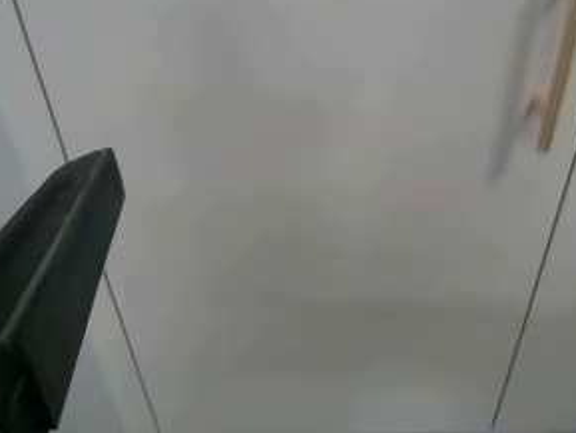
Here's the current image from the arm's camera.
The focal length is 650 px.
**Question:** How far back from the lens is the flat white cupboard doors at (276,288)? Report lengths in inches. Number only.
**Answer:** 23.6

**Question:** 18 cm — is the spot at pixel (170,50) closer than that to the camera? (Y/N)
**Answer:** N.

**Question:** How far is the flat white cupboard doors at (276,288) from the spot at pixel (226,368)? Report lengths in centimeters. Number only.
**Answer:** 14.1

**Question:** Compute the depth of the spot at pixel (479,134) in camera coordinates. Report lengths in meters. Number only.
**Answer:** 0.477

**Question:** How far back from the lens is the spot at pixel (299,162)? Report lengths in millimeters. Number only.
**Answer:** 495

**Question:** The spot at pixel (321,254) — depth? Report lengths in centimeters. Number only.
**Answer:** 56.7

